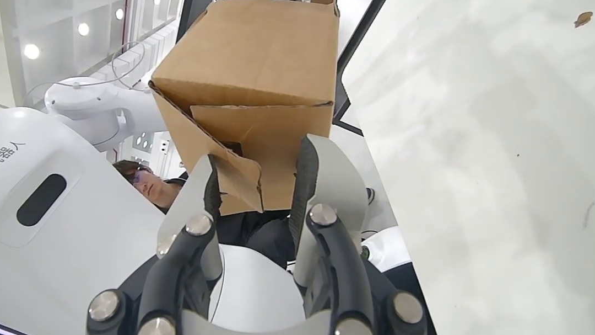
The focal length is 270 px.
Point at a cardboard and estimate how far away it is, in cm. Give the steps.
Pixel: (249, 78)
Edges: (158, 108), (334, 90)
Size in the image = √((334 - 158)² + (108 - 90)²) = 177 px
True size ≈ 8.0 cm
Distance from the camera = focal length × true size / size in the image = 270 × 8.0 / 177 = 12.2 cm
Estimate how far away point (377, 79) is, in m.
0.462
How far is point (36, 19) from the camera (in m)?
3.349
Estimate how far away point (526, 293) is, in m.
0.168
